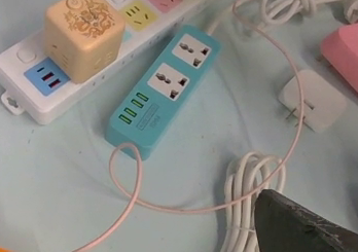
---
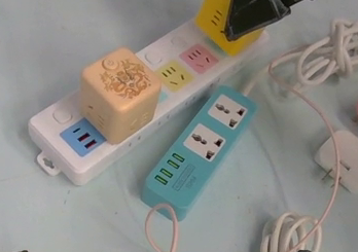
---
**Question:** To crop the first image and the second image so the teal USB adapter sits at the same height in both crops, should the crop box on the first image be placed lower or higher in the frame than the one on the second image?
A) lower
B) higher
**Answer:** B

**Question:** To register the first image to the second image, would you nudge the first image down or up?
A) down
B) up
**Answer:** A

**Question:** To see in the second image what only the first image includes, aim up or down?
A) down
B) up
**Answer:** A

